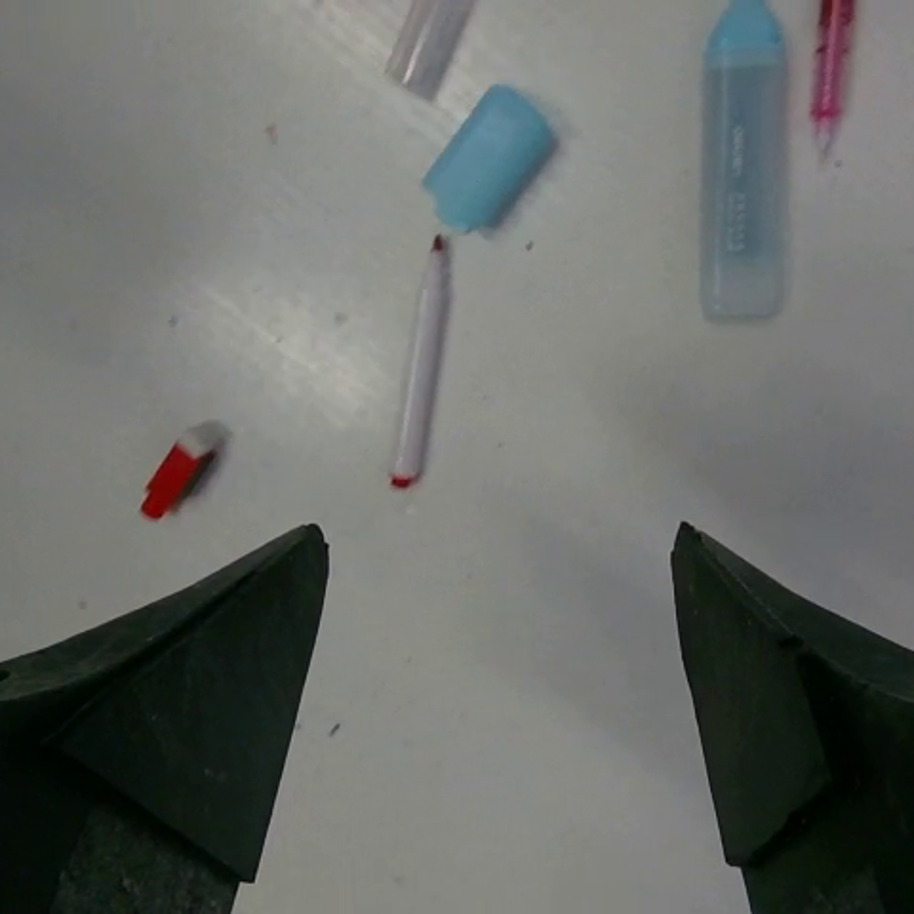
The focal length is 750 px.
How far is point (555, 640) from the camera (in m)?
0.281
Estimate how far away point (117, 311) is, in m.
0.271
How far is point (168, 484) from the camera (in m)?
0.272
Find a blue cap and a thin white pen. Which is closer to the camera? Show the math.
Blue cap: at (499, 147), depth ≈ 22.6 cm
Thin white pen: at (419, 391), depth ≈ 26.0 cm
Comparison: 22.6 < 26.0
Closer to the camera: blue cap
